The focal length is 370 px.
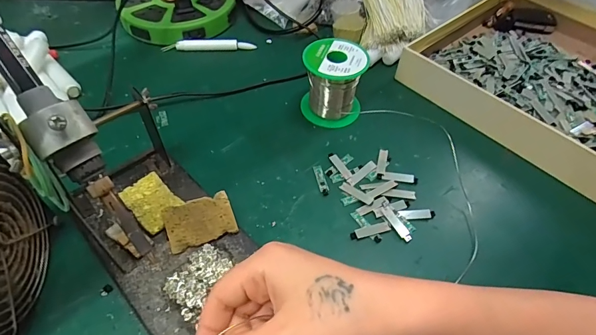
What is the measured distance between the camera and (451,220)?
34.1cm

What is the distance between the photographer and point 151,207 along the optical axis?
323 mm

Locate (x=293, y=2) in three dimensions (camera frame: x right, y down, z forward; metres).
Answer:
(-0.006, -0.235, 0.533)

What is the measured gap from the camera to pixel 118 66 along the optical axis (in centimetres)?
45.3

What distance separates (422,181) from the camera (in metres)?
0.36

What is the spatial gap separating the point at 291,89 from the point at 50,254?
0.966 feet

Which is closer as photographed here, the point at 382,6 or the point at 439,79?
the point at 439,79

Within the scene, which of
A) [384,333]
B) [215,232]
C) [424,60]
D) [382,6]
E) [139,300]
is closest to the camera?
[384,333]

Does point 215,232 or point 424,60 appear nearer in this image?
point 215,232

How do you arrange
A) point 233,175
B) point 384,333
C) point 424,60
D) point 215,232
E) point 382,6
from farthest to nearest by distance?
1. point 382,6
2. point 424,60
3. point 233,175
4. point 215,232
5. point 384,333

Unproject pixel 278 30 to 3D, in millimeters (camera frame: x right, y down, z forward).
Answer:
(-28, -193, 523)

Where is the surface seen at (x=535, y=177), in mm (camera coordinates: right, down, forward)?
(243, 10, 381)

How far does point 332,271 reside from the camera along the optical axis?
213 mm

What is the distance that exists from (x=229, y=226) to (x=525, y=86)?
0.35 meters

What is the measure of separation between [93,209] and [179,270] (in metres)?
0.10

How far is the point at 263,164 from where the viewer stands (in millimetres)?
378

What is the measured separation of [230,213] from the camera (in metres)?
0.32

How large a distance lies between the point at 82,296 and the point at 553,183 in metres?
0.44

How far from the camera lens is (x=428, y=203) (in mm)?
352

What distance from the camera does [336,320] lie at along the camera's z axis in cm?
19.4

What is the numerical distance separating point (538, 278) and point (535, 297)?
0.09 m

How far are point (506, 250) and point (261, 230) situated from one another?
21.3 cm
